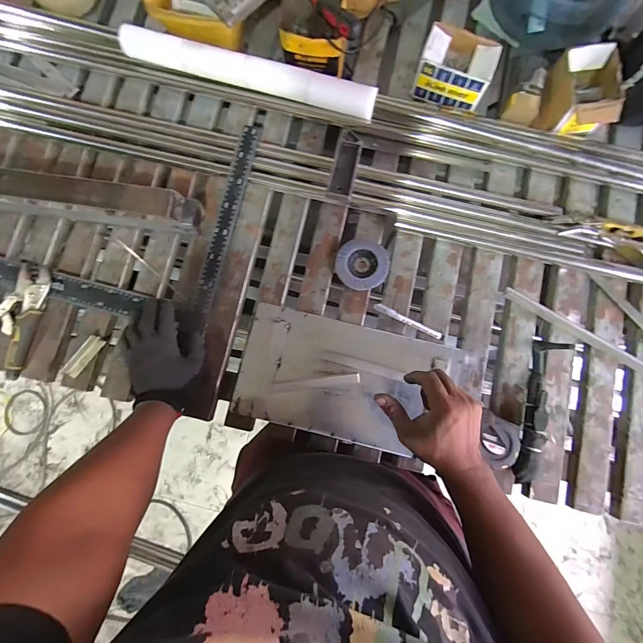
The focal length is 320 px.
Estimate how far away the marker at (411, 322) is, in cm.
58.1
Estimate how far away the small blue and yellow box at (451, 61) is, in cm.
61.0
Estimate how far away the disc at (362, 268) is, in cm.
59.3
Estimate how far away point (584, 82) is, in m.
0.56
